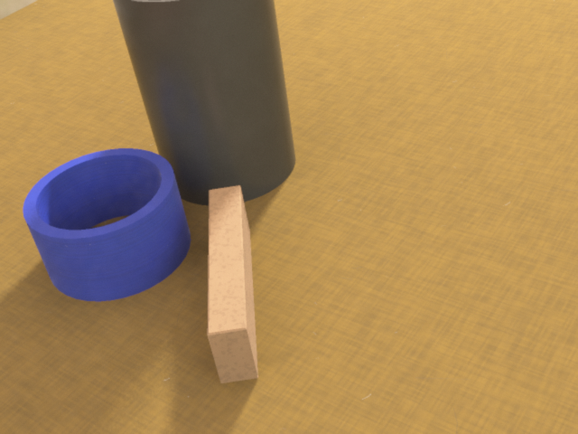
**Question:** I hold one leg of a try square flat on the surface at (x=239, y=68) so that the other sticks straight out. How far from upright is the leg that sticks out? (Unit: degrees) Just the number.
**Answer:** 89

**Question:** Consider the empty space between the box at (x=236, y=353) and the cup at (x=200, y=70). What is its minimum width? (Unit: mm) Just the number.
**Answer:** 31

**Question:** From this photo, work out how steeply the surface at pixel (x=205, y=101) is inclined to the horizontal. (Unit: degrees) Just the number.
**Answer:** 89

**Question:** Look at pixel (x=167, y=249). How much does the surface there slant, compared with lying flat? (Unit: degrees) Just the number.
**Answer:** 90

